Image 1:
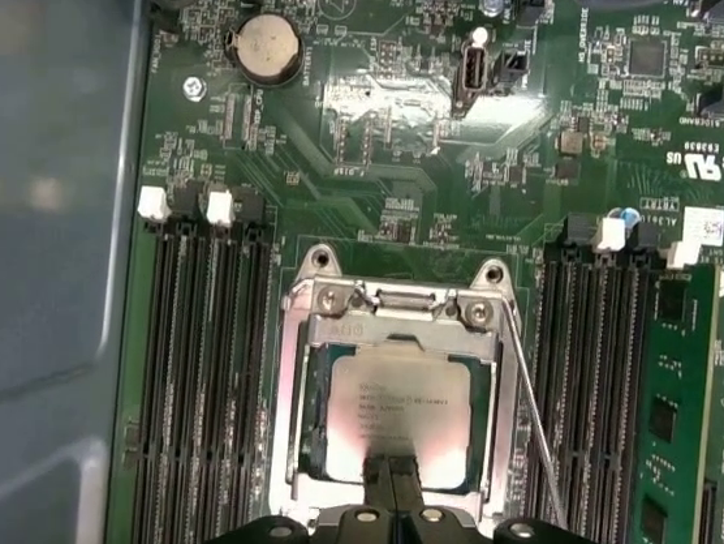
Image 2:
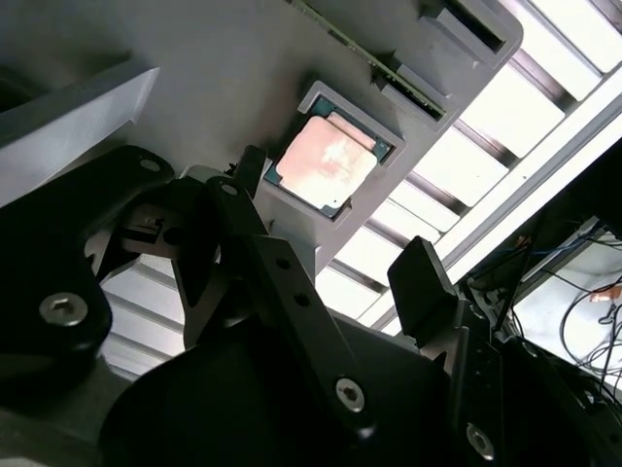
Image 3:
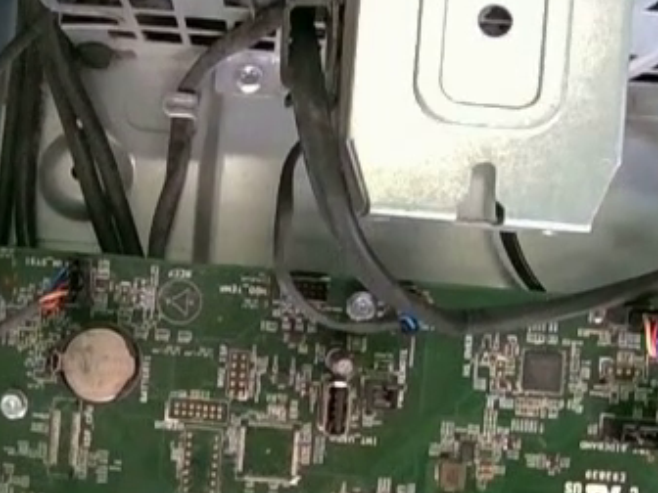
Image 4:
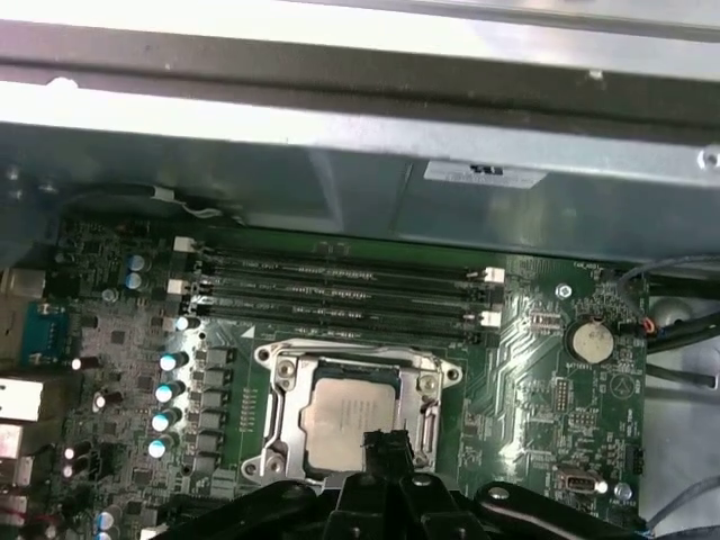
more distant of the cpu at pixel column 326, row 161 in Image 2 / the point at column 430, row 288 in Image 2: The cpu at pixel column 326, row 161 in Image 2.
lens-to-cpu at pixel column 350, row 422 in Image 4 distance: 211 millimeters.
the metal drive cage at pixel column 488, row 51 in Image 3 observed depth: 141 millimeters.
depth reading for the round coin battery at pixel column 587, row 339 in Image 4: 216 millimeters.
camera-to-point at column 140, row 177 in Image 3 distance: 231 millimeters.
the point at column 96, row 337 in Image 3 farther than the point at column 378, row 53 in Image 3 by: 65 millimeters.
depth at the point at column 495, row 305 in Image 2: 1335 millimeters.
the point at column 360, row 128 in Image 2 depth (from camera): 196 millimeters.
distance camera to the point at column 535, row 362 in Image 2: 99 millimeters.
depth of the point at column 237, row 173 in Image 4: 149 millimeters.
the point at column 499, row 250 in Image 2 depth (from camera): 1283 millimeters.
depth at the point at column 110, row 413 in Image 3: 210 millimeters.
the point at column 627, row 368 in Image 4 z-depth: 221 millimeters.
